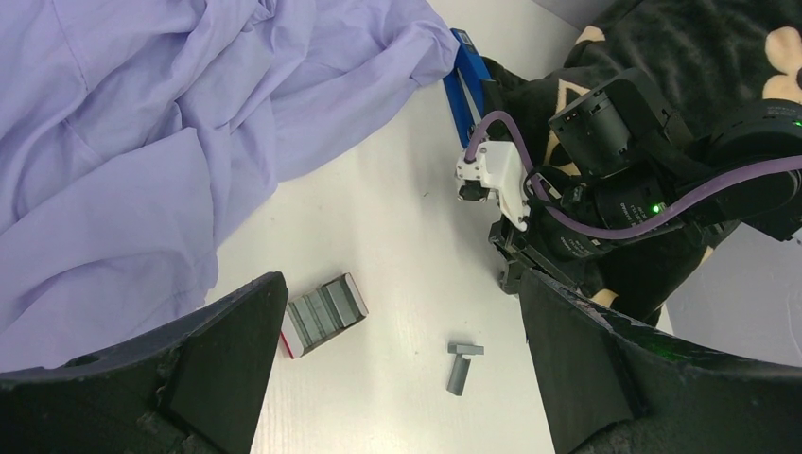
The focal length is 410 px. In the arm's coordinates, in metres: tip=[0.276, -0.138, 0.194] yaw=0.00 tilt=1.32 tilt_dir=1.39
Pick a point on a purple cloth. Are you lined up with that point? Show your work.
Purple cloth: at (179, 101)
Spot straight below the gripper: (254, 335)
Gap right in the picture: about -0.080 m
Gap up in the picture: about 0.118 m
Picture right, in the arm's axes = (cos(yaw), sin(yaw)) = (cos(0.00), sin(0.00)) = (1.000, 0.000)
Picture up, in the arm's axes = (-sin(yaw), cos(yaw)) = (0.000, 1.000)
Move = gap right * picture right + gap up * picture up = -0.080 * (1.000, 0.000) + 0.118 * (0.000, 1.000) = (-0.080, 0.118) m
Goal = tip + move = (0.276, -0.138) + (-0.080, 0.118) = (0.196, -0.020) m
Distance to move = sqrt((-0.080)^2 + 0.118^2) = 0.143 m
Lined up (within 0.02 m)? 0.143 >= 0.02, so no
